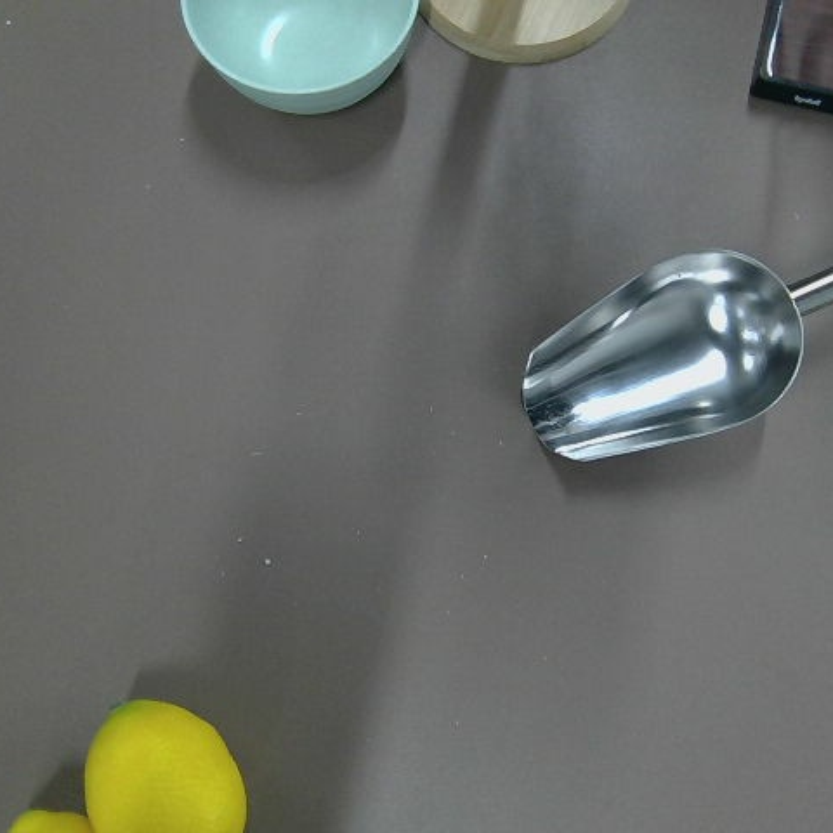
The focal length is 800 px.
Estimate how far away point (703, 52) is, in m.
0.504
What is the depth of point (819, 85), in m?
0.486
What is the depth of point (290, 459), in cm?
44.8
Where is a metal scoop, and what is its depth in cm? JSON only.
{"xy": [686, 354], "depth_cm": 43.4}
